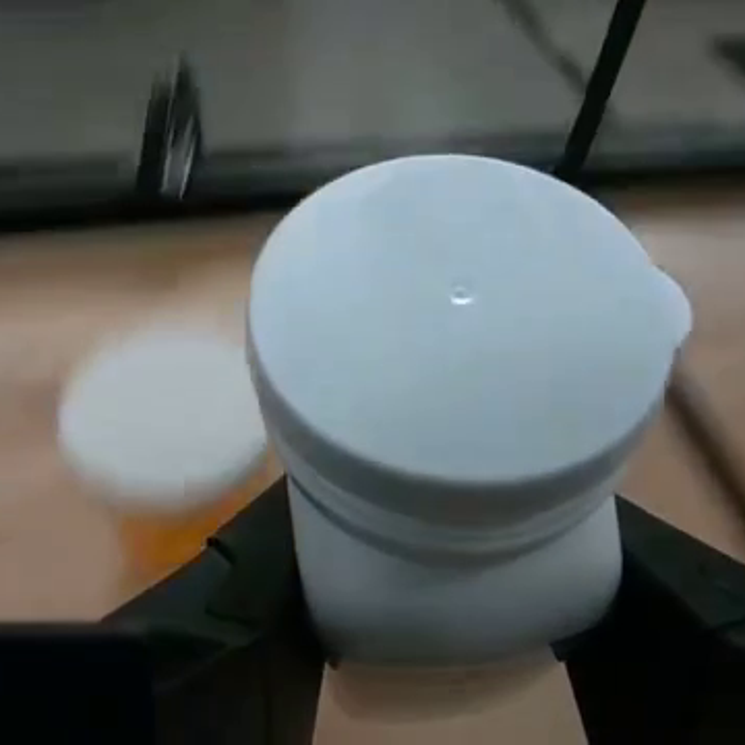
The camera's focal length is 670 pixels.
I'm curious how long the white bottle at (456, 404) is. 2.3 inches.
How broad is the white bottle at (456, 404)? 1.4 inches.
